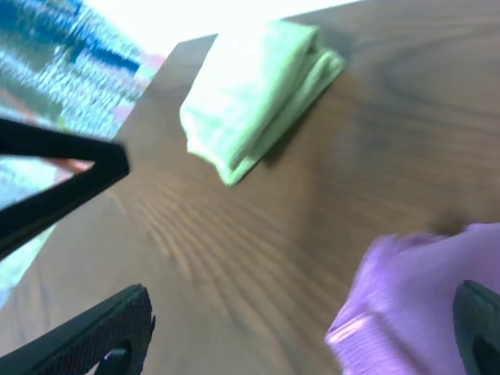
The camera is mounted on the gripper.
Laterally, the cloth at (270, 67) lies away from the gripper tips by 2.6 centimetres left.
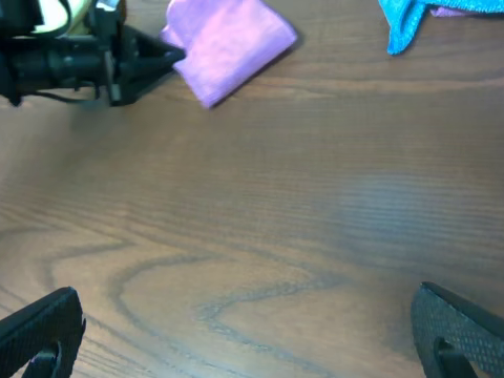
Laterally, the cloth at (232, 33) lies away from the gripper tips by 1.0 centimetres left.
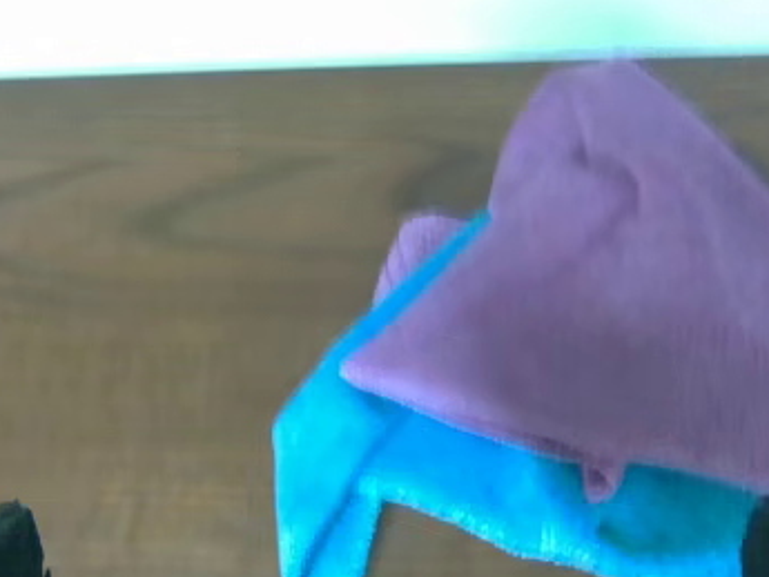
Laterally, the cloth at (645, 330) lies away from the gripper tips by 9.7 centimetres right.
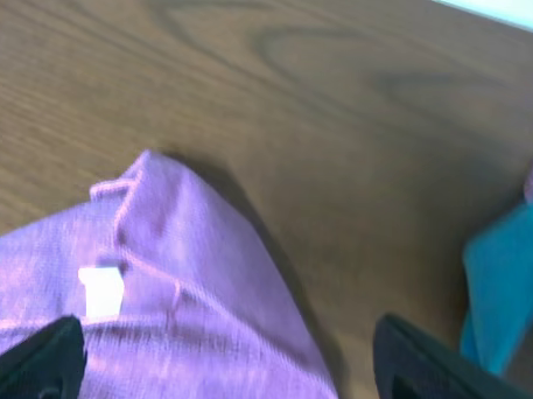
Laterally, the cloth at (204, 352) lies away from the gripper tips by 1.1 centimetres left.
